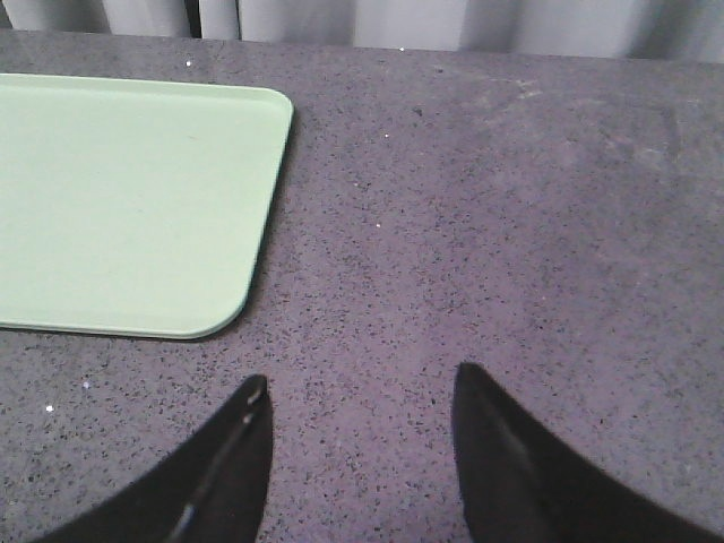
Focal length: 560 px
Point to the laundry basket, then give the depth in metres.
No laundry basket in view
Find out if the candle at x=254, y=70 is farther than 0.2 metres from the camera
Not visible
